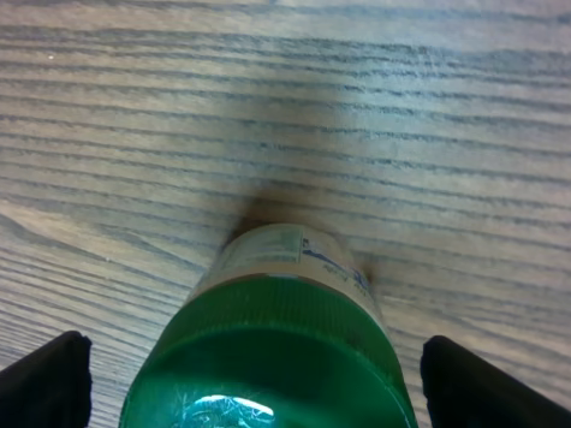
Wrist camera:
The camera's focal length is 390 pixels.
Seen from the camera, which is farther off, the point at (235,361) or the point at (203,154)? Reply in plain English.
=> The point at (203,154) is more distant.
how far away is the point at (331,101) from the camera in this shot
Report lengths in meters. Reply in plain English.
=> That's 0.146m.
Distance of the point at (0,77) from the lens in meters? Reply in plain English.
=> Approximately 0.150m.
depth from camera for the point at (543,291)
Report lengths in meters. Reply in plain English.
=> About 0.157m from the camera.
I need to know which is nearer the camera, the point at (546,402) or the point at (468,283). Reply in plain English.
=> The point at (546,402), it seems.
Estimate the real-world distance between the point at (0,77) and the point at (543,291). Report lengths in meters. Reply in plain English.
=> Roughly 0.233m in a straight line.
